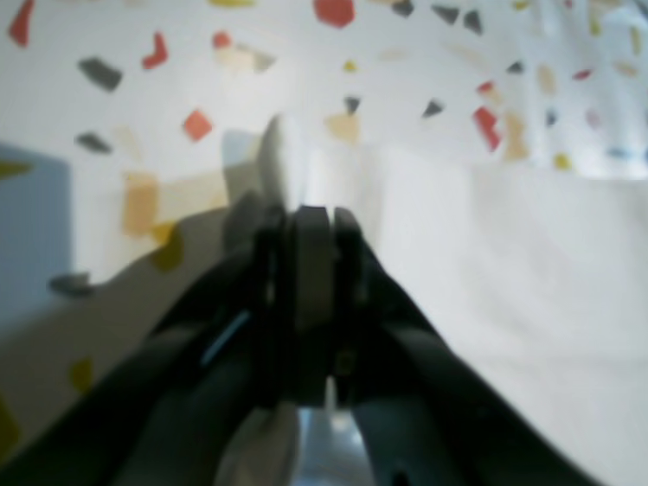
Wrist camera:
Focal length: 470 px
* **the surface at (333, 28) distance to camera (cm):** 16.8
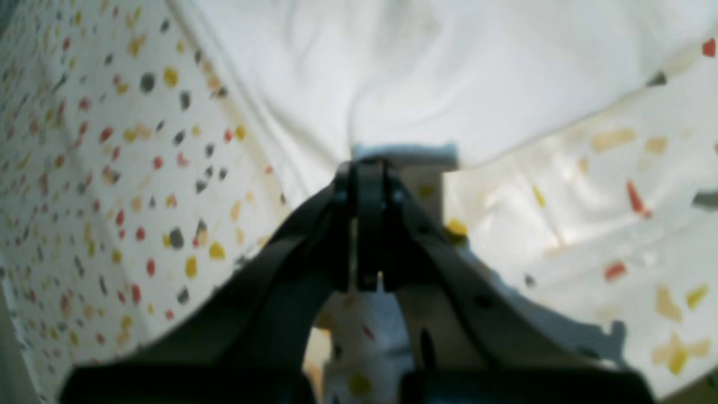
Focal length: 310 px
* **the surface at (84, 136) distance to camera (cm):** 22.5
